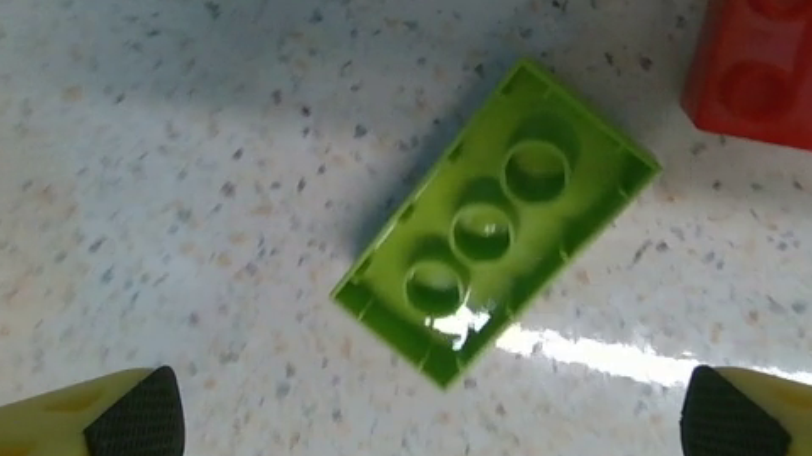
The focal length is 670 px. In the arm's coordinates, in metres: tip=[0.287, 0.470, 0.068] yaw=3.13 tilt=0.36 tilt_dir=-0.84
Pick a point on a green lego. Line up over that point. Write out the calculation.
Green lego: pixel (534, 175)
Going straight down, the gripper lands at: (483, 287)
Error right in the picture ~ 0.010 m
Error up in the picture ~ 0.024 m
Picture right, in the arm's axes = (cos(yaw), sin(yaw)) = (cos(3.13), sin(3.13)) = (-1.000, 0.012)
Picture up, in the arm's axes = (-sin(yaw), cos(yaw)) = (-0.012, -1.000)
Move = error right * picture right + error up * picture up = 0.010 * (-1.000, 0.012) + 0.024 * (-0.012, -1.000) = (-0.010, -0.024) m
Goal = tip + move = (0.287, 0.470) + (-0.010, -0.024) = (0.277, 0.446) m
Length of the move = sqrt((-0.010)**2 + (-0.024)**2) = 0.026 m
Lined up already (within 0.02 m)? 0.026 >= 0.02, so no
